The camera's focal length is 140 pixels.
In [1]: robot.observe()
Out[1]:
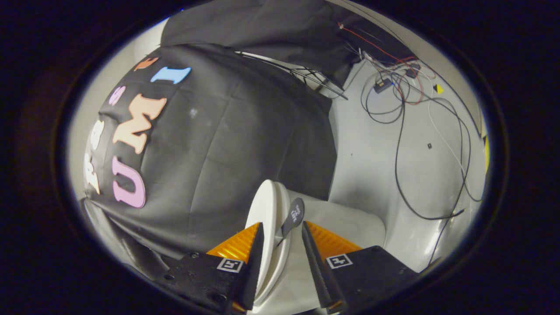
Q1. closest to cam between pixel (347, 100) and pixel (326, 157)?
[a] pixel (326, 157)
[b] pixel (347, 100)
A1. a

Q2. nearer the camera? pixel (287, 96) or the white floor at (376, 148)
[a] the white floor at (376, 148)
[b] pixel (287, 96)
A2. a

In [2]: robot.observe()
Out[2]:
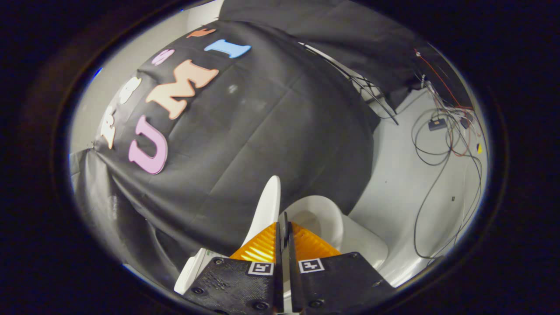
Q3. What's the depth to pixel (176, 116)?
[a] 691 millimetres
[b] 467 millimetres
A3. b

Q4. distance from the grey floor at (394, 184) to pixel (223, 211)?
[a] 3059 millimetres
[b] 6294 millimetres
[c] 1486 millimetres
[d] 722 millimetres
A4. d

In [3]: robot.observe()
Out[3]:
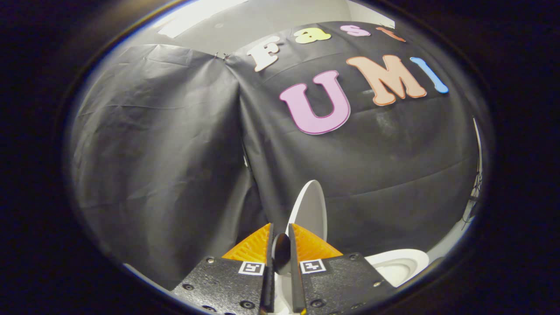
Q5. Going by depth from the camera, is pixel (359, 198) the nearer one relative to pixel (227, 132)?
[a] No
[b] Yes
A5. b

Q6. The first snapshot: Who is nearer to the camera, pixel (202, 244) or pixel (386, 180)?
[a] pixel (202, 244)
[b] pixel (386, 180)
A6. b

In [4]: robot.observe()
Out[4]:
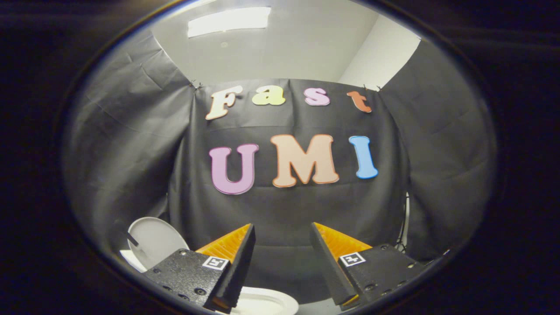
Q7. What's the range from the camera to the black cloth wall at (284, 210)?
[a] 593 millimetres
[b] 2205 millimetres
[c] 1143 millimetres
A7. a

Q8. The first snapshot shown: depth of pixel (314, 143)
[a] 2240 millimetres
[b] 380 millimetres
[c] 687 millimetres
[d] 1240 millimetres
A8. c

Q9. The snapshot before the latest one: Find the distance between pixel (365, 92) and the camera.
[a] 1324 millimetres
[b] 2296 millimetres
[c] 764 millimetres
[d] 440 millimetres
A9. d

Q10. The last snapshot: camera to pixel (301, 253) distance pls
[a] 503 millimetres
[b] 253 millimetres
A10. a

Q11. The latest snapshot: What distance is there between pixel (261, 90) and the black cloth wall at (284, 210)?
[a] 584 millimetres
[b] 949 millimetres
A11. b

